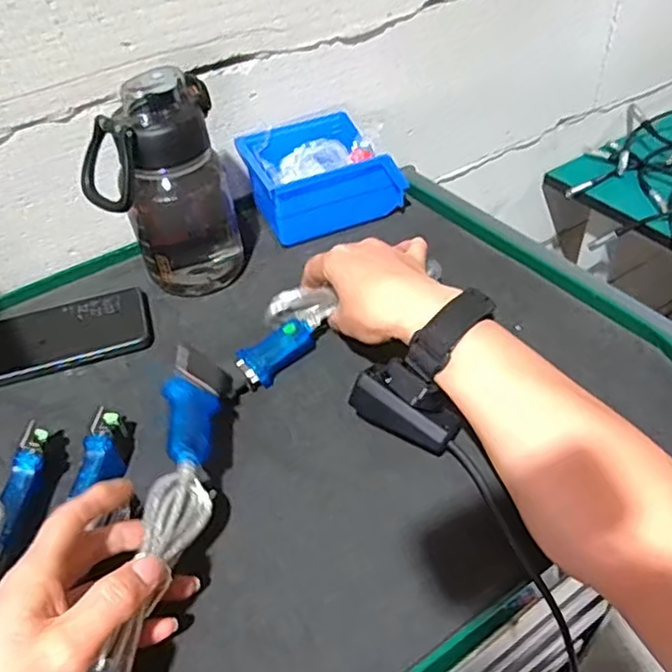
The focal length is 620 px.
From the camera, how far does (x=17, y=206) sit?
0.539 meters

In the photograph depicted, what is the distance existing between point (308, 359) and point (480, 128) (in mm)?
481

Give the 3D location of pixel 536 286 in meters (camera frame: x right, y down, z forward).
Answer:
(0.171, -0.041, 0.533)

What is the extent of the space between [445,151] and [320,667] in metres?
0.650

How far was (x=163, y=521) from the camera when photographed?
0.341 metres

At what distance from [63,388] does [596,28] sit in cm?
79.8

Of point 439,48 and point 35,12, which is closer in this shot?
point 35,12

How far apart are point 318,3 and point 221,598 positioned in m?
0.529

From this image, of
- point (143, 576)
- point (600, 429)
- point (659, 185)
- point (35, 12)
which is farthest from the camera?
point (659, 185)

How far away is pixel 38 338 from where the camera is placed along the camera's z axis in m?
0.601

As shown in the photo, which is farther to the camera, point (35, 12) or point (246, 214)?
point (246, 214)

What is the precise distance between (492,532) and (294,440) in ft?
0.494

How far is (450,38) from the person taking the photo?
28.52 inches

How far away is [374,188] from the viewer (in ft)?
1.999

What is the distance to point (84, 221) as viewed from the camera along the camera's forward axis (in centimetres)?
58.1

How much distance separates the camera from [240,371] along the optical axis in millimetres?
469

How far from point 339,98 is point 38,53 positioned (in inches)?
11.27

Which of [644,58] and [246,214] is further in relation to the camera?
[644,58]

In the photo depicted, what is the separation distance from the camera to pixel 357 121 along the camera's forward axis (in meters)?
0.685

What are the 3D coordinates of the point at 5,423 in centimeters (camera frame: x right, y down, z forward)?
(-24.8, 6.6, 46.5)

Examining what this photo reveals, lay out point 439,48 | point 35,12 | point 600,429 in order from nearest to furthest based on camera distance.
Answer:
point 600,429 < point 35,12 < point 439,48

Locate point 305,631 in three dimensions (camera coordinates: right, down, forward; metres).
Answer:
(-0.017, 0.165, 0.331)

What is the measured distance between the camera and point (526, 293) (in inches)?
20.77
